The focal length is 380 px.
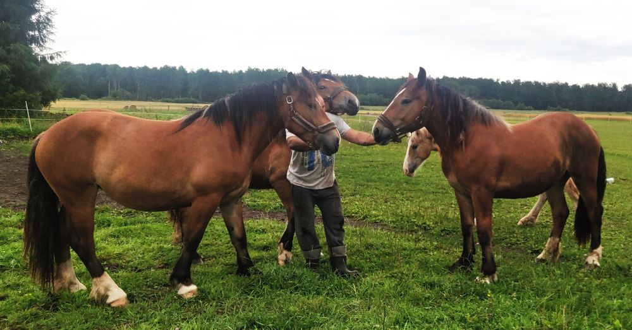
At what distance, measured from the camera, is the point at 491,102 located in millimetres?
44938

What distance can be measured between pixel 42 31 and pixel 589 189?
1042 inches

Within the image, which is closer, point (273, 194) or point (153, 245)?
point (153, 245)

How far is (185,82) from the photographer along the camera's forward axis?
60.9 meters

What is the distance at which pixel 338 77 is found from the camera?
226 inches

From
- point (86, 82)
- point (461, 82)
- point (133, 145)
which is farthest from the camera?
point (86, 82)

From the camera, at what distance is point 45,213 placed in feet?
12.4

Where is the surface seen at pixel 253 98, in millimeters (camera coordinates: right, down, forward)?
(-666, -703, 4035)

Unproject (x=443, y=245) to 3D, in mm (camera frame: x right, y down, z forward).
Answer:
(1874, 1184, 5578)

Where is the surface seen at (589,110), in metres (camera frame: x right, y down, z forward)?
(46.01, -9.15, 64.12)

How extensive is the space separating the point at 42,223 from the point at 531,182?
5.34 m

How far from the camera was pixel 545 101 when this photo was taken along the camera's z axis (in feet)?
189

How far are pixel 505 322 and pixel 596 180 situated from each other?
3237 millimetres

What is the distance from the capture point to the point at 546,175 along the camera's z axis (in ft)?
15.2

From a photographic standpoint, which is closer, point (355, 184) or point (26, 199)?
point (26, 199)

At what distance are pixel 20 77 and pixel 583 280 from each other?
25762mm

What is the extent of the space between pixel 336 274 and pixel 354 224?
2.52 m

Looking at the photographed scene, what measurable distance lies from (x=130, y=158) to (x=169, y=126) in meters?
0.51

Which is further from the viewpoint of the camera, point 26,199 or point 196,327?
point 26,199

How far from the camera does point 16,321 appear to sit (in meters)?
3.24

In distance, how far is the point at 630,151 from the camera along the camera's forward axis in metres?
19.8

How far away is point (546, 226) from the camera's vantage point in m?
6.91

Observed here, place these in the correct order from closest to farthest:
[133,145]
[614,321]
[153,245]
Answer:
[614,321], [133,145], [153,245]
